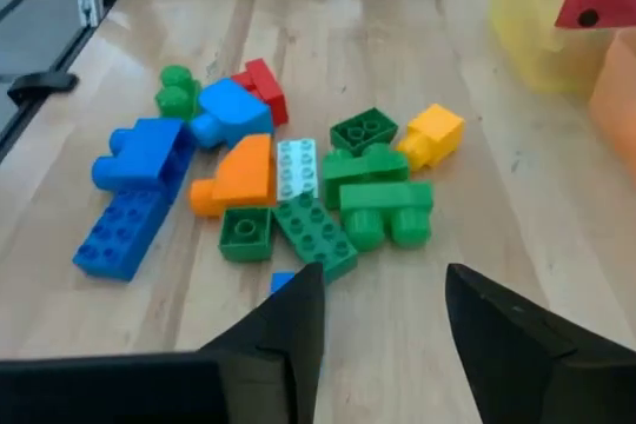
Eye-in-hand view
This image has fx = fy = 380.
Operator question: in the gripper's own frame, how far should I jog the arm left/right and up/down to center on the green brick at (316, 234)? 0.035 m left, then 0.047 m down.
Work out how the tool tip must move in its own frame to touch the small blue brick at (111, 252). 0.167 m left, then 0.053 m down, then 0.123 m forward.
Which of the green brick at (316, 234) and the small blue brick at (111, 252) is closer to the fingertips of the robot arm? The green brick.
